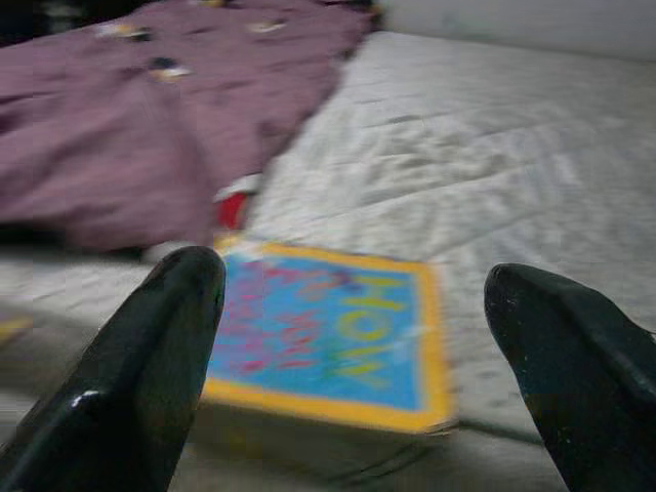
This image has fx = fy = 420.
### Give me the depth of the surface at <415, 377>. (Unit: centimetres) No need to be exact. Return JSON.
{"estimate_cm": 26}

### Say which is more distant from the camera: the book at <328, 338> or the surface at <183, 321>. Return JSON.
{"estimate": "book at <328, 338>"}

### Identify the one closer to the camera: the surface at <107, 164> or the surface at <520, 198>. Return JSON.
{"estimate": "surface at <107, 164>"}

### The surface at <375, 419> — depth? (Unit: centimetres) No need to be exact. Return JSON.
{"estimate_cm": 23}

